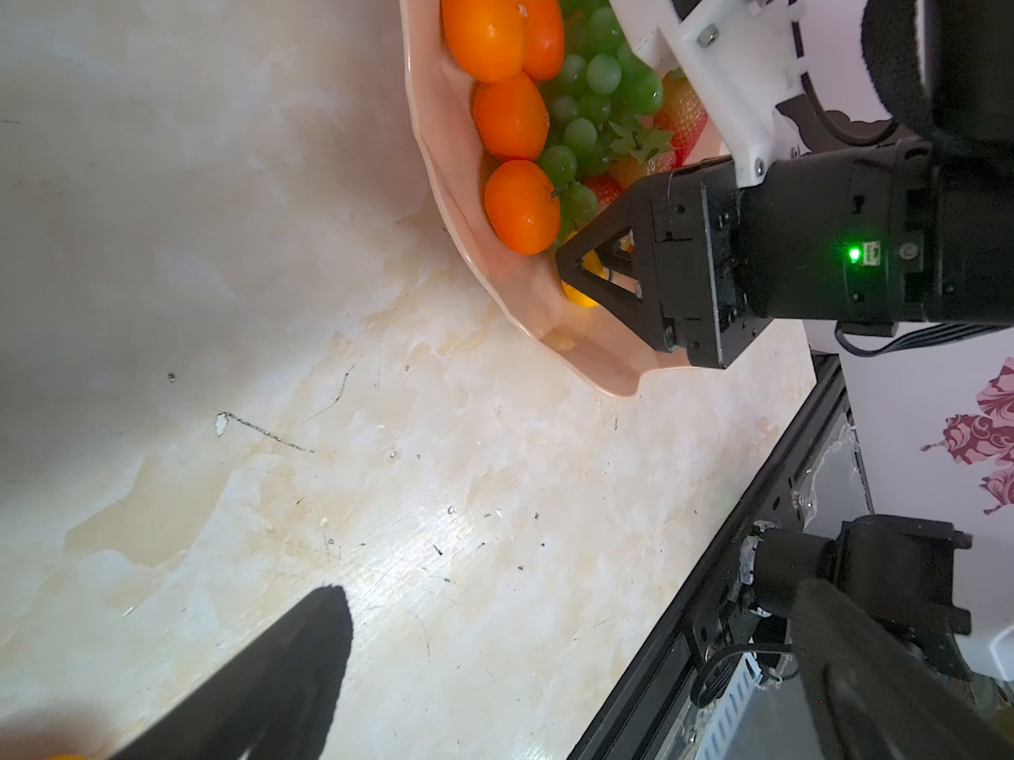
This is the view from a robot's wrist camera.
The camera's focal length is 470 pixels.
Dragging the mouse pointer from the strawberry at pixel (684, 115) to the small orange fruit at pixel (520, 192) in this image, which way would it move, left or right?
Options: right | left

left

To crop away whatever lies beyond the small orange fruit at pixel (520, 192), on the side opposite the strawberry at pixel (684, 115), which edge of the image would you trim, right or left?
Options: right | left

left

